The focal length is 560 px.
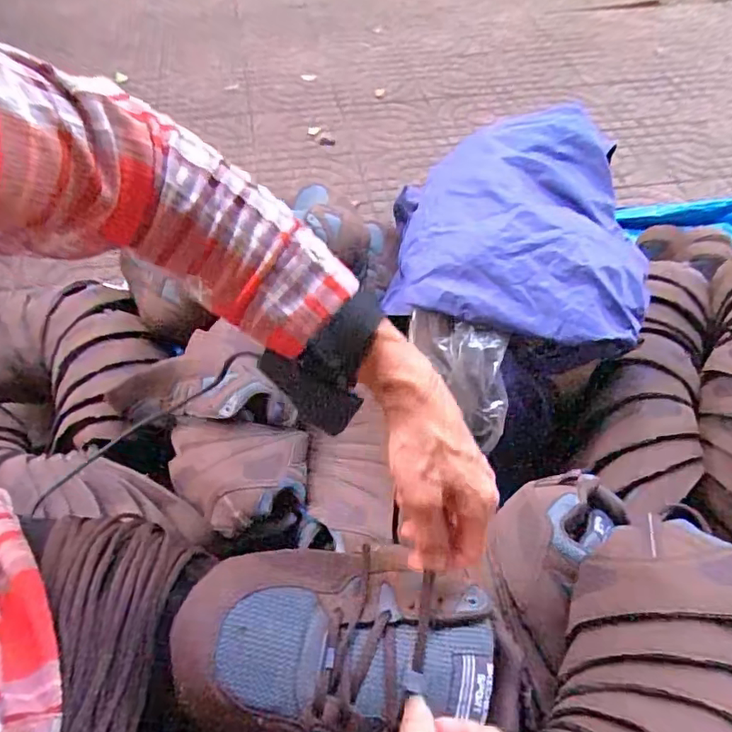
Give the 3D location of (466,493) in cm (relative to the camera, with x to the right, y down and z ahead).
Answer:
(5.9, 7.5, 32.9)

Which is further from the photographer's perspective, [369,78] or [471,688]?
[369,78]

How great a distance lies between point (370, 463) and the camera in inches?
27.40

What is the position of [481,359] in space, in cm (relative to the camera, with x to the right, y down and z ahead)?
(13.1, -0.8, 64.1)

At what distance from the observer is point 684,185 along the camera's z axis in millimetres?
1494

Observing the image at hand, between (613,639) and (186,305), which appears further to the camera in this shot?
(186,305)

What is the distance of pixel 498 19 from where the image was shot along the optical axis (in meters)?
1.84

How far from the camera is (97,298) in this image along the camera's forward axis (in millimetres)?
810

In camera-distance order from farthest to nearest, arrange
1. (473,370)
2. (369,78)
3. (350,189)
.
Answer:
1. (369,78)
2. (350,189)
3. (473,370)

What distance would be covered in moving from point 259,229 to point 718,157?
1.76 meters

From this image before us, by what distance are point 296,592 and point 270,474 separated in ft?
0.98

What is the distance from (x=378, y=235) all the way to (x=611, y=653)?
636 millimetres

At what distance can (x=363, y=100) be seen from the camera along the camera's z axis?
154.5 centimetres

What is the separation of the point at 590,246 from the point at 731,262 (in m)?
0.35

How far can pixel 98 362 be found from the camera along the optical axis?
78.5 centimetres

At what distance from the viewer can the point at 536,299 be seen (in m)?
0.63

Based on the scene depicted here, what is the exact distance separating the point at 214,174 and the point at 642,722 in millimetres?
419

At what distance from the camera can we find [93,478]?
0.65m

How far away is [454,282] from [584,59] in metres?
1.66

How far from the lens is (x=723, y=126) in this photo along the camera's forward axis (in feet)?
5.61

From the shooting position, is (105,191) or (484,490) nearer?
(105,191)

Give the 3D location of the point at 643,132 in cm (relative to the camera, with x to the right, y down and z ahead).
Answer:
(81.4, -68.4, 165.1)

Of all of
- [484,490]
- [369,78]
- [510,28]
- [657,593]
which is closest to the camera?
[484,490]
